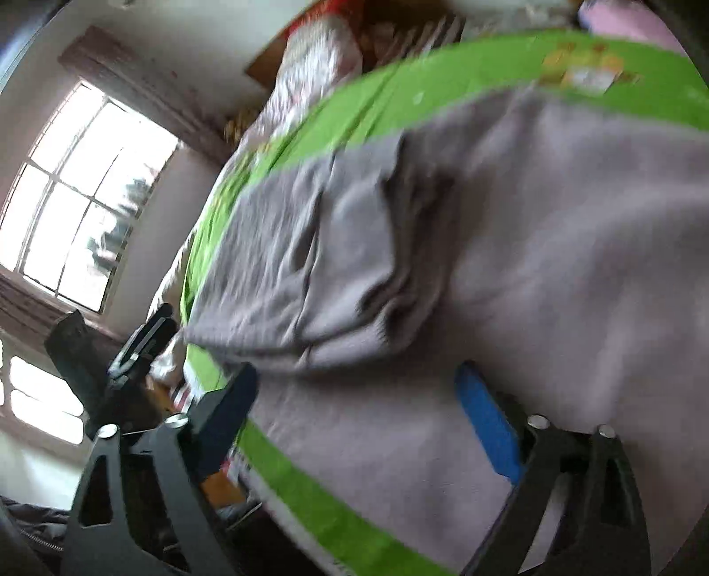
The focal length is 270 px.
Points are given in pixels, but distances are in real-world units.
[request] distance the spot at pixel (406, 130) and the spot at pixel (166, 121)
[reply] about 230.8 centimetres
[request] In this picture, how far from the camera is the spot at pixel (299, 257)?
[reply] about 17.2 centimetres
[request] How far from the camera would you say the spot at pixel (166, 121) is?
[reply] about 142.8 centimetres
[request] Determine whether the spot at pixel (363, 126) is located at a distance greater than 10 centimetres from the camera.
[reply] yes
